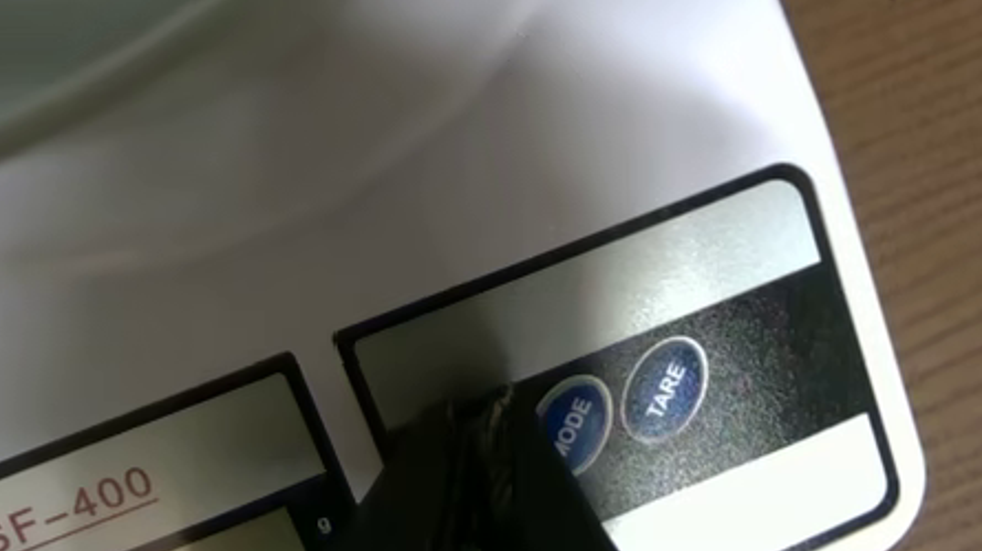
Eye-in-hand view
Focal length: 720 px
Q1. How long is the TARE button @ [665, 391] please?
A1. 1.6 centimeters.

Q2. At what distance from the camera does the scale appear?
A2. The scale sits about 9.0 centimeters away.

